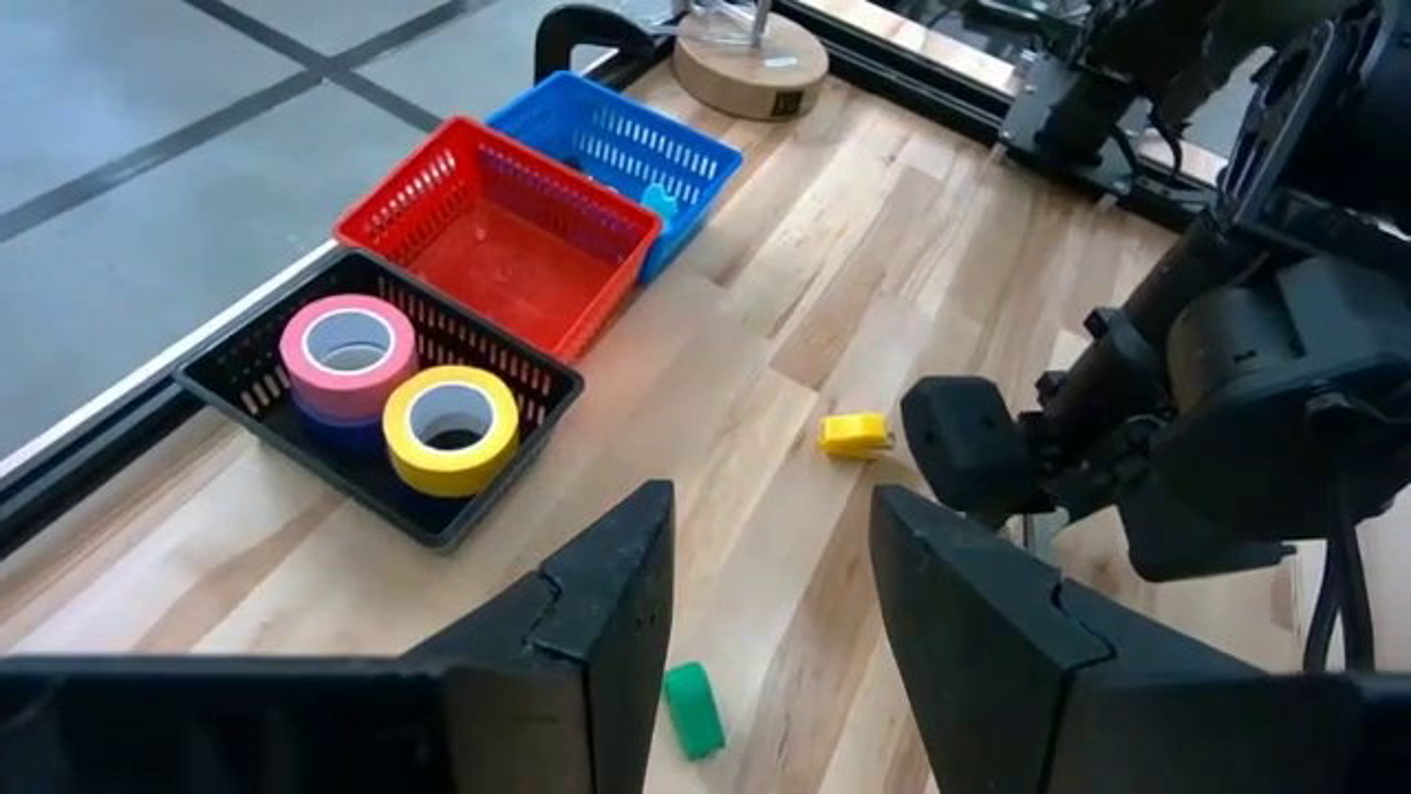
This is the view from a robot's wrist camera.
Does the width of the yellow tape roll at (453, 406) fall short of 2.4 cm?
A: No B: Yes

A

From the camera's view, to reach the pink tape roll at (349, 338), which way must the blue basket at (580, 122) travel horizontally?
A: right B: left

B

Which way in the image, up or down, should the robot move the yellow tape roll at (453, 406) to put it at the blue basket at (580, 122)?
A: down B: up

B

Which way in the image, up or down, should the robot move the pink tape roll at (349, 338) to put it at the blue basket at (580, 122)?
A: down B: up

B

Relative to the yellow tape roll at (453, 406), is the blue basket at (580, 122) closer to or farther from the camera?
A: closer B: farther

B

